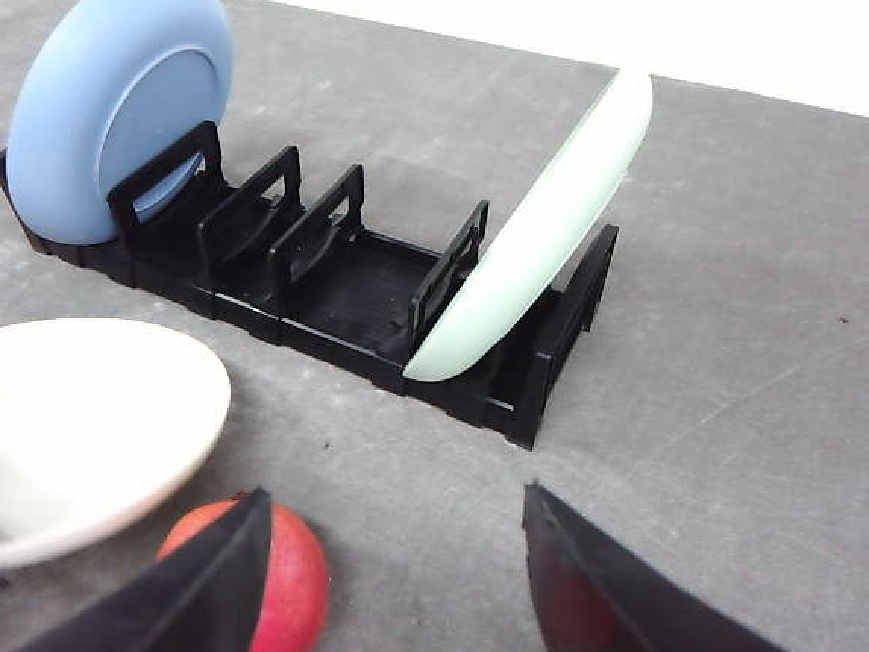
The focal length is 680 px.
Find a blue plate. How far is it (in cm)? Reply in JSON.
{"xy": [119, 106], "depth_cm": 39.3}
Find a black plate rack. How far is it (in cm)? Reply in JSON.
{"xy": [340, 294], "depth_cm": 46.9}
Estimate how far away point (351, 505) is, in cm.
36.7
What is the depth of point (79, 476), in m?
0.37
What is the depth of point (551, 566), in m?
0.11
